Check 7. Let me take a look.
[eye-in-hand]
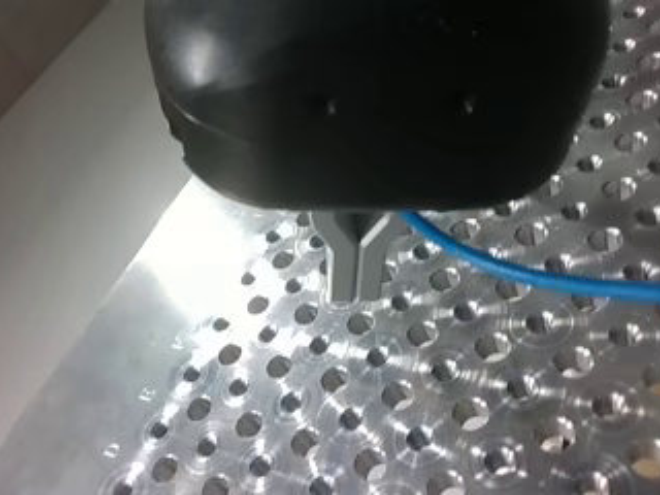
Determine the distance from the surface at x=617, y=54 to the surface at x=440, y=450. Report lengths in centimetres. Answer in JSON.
{"estimate_cm": 15.6}
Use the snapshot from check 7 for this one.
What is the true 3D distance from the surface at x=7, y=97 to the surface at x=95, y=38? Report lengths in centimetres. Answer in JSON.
{"estimate_cm": 42.2}
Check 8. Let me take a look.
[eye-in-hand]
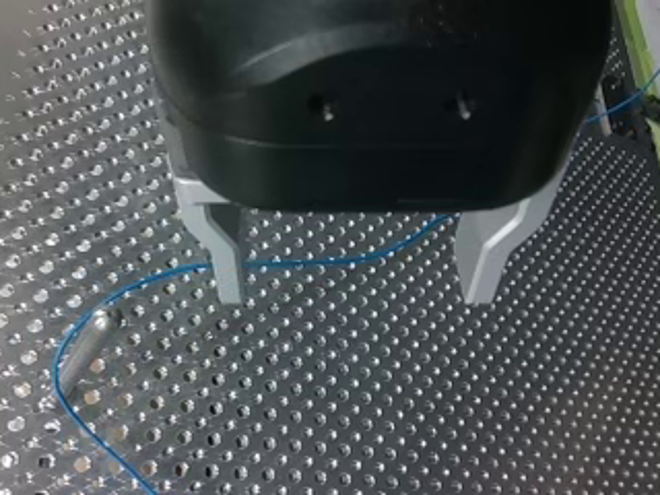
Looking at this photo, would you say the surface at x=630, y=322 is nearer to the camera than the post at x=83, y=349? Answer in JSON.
{"estimate": false}
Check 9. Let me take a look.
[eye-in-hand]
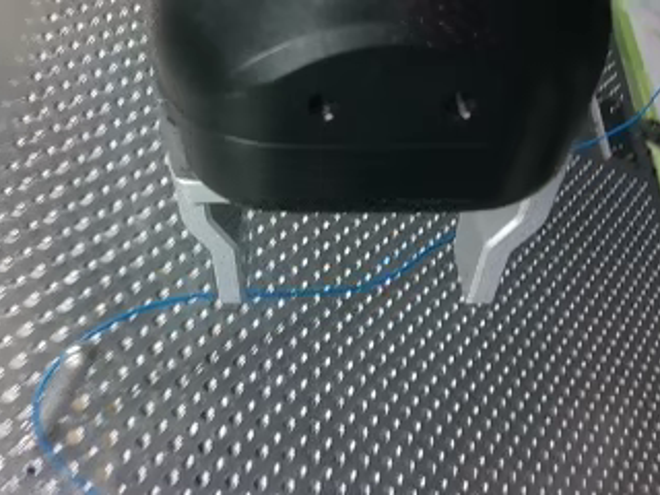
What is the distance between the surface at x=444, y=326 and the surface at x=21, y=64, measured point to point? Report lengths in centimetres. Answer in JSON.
{"estimate_cm": 39.3}
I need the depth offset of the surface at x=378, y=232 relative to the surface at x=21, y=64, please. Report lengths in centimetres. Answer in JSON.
{"estimate_cm": 10.0}
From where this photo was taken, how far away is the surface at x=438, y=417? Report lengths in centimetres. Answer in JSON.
{"estimate_cm": 50.1}
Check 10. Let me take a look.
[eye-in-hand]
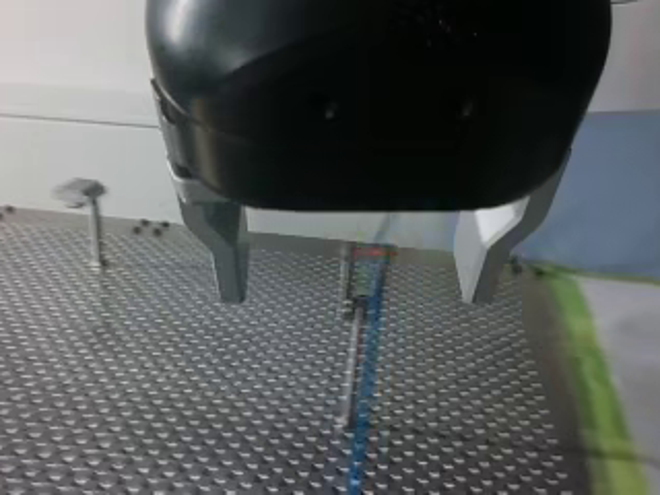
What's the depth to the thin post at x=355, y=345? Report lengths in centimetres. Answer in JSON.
{"estimate_cm": 50.4}
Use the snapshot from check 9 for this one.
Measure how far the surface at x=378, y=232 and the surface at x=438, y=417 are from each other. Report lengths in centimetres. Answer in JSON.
{"estimate_cm": 16.5}
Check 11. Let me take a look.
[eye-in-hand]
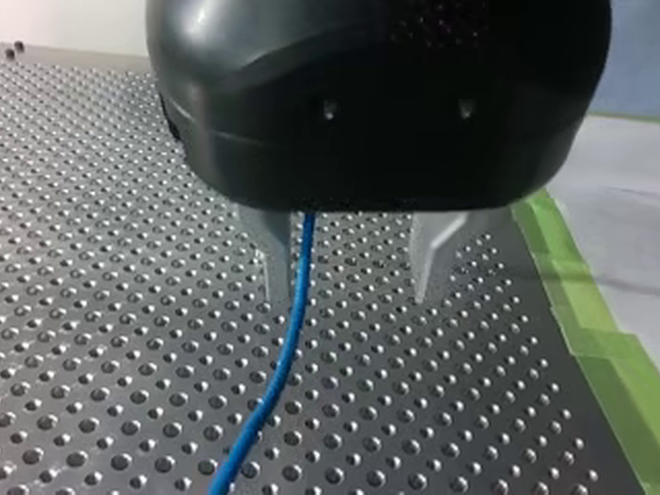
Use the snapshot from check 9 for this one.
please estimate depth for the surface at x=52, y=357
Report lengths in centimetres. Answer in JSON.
{"estimate_cm": 38.0}
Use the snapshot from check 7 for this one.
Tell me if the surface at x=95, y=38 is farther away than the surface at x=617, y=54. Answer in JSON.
{"estimate": true}
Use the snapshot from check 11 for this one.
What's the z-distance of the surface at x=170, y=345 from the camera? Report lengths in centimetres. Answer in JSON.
{"estimate_cm": 35.4}
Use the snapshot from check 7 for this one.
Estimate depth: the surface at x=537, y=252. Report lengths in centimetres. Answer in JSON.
{"estimate_cm": 18.4}
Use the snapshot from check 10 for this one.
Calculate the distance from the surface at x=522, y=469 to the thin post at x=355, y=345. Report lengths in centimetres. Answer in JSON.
{"estimate_cm": 16.4}
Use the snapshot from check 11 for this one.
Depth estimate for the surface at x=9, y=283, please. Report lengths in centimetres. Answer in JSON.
{"estimate_cm": 38.1}
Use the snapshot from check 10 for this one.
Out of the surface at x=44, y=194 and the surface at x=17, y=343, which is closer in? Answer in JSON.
{"estimate": "surface at x=17, y=343"}
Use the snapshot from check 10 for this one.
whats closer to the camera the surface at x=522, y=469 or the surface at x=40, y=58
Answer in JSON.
{"estimate": "surface at x=522, y=469"}
